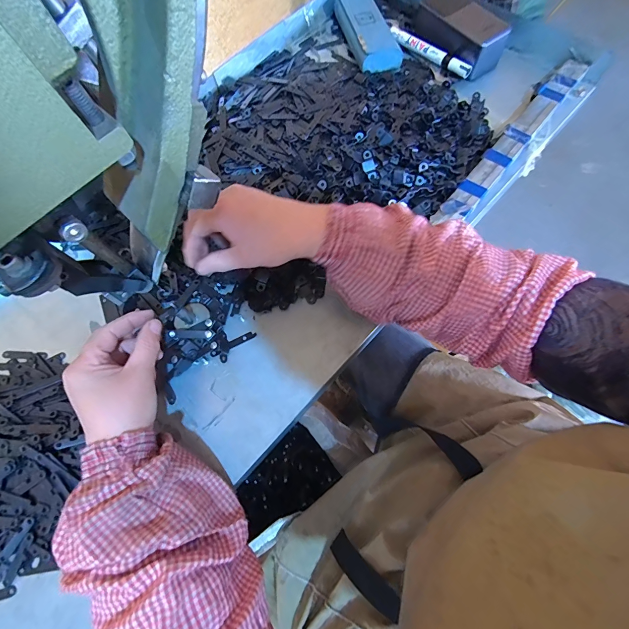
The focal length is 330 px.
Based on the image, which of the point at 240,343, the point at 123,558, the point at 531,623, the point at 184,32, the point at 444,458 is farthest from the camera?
the point at 444,458

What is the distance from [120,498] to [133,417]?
0.06 meters

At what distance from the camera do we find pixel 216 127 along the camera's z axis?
0.45 m

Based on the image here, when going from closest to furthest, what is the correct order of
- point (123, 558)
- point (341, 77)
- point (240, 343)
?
point (123, 558) < point (240, 343) < point (341, 77)

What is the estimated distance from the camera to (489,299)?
296mm

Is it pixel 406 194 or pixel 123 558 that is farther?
pixel 406 194

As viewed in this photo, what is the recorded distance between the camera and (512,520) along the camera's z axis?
0.22 metres

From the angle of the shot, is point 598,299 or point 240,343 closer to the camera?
point 598,299

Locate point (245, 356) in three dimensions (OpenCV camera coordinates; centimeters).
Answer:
(-7.5, 4.5, 36.2)

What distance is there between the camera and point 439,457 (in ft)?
1.36

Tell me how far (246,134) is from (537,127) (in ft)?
1.20

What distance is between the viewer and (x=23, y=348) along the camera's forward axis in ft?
1.27

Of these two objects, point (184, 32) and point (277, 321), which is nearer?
point (184, 32)

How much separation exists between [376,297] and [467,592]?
0.740 feet

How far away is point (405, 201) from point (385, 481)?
1.239ft

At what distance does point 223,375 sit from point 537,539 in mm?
289

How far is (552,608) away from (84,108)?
13.54 inches

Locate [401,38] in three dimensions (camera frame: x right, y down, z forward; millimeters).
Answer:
(128, -405, 489)

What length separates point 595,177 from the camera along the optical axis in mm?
1357

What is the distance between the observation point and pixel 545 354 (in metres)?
0.28

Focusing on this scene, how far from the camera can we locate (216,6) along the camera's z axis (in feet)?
3.68

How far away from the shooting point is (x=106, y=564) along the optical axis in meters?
0.23

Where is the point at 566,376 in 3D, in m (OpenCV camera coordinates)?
(0.205, 0.050, 0.270)
